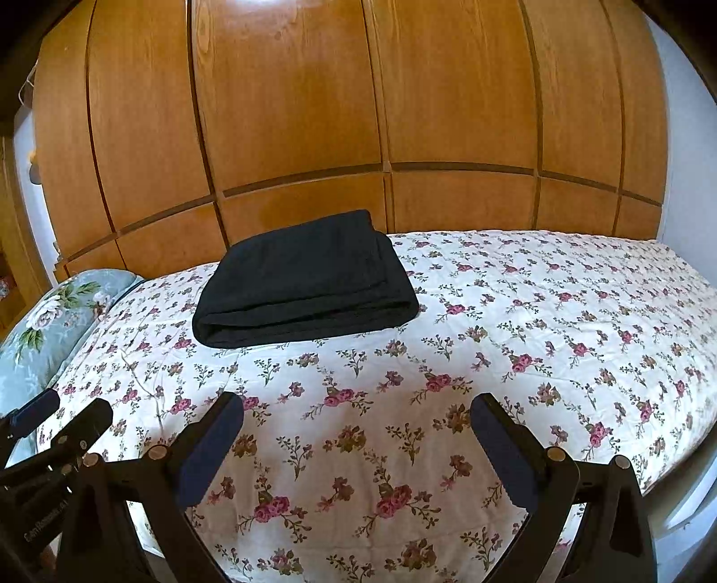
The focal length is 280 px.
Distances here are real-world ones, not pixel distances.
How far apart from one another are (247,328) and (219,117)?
52.0cm

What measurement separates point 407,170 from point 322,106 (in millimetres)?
247

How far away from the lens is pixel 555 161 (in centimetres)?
54.5

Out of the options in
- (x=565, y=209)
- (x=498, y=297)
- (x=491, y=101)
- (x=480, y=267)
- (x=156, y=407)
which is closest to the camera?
(x=156, y=407)

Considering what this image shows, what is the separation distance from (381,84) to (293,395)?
0.627 meters

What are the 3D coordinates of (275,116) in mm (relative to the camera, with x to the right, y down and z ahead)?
(-180, -430, 484)

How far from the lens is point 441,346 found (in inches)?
10.50

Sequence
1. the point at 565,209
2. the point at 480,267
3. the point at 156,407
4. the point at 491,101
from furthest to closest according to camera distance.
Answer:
the point at 565,209, the point at 491,101, the point at 480,267, the point at 156,407

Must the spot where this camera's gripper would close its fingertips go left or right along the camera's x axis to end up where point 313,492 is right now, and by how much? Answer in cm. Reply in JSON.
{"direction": "left", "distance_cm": 3.1}

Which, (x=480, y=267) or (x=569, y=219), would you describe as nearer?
(x=480, y=267)

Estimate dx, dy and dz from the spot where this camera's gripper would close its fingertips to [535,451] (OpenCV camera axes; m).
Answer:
(0.055, 0.008, -0.065)

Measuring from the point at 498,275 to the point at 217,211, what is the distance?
62.7cm

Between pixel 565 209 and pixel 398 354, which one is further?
pixel 565 209

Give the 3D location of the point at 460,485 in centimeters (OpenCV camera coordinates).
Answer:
(7.1, 11.9, 14.9)

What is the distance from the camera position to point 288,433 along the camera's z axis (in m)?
0.203

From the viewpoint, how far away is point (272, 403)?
0.232 metres

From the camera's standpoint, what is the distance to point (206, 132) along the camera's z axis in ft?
1.569

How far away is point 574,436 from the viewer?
15.4 cm

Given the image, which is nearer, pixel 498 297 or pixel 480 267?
pixel 498 297

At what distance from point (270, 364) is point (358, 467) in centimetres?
14.9

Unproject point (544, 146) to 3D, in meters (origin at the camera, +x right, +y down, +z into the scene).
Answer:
(0.515, -0.448, 0.524)

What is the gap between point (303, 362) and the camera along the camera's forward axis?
274mm

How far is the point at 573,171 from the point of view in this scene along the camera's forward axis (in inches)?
21.80

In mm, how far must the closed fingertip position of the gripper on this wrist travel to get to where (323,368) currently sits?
138

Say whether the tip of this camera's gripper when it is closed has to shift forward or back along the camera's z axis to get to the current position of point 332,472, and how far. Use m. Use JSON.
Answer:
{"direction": "forward", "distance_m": 0.042}

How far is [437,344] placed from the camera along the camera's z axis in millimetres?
270

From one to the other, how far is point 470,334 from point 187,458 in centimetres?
27.5
